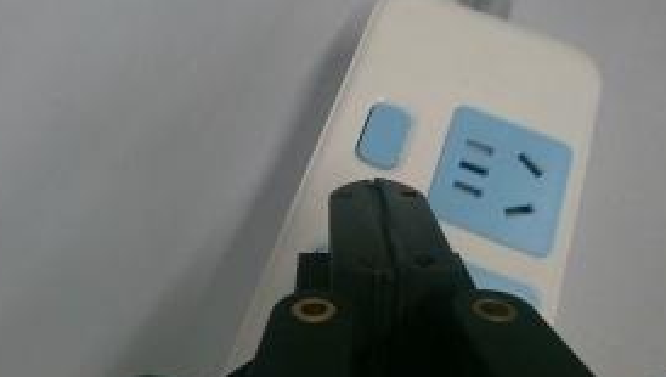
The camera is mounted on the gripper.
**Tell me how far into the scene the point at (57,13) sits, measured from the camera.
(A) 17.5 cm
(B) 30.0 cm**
A

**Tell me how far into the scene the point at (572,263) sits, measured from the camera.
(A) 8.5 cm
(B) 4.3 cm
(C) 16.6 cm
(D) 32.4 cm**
C

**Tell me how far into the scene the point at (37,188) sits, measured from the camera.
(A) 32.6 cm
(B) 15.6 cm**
B

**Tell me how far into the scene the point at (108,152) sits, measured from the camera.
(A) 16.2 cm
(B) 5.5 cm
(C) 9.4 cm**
A

